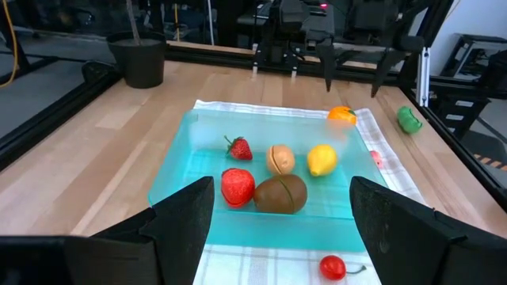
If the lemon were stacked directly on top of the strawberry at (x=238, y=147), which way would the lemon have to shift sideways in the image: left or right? left
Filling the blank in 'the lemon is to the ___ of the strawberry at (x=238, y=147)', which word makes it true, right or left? right
